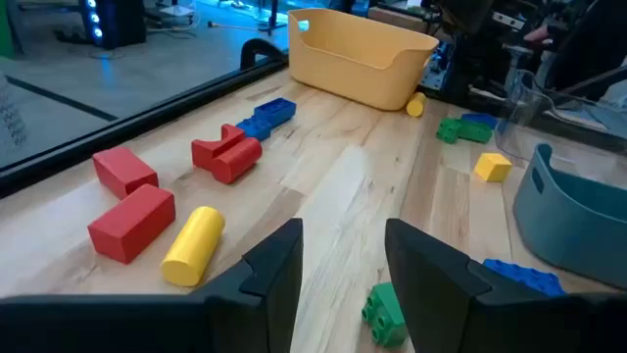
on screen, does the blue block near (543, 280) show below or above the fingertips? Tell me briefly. The blue block near (543, 280) appears below the fingertips in the image.
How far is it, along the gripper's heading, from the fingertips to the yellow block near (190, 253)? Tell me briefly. Looks like 0.104 m.
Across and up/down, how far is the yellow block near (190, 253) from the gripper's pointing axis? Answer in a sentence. Shift 0.104 m left and 0.076 m down.
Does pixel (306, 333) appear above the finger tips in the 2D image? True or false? False.
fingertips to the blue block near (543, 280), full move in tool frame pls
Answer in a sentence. The gripper should go 0.191 m right, 0.125 m down and 0.136 m forward.
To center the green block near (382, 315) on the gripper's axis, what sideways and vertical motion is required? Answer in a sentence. Correction is 0.036 m right and 0.111 m down.
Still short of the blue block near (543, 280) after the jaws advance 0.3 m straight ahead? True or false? false
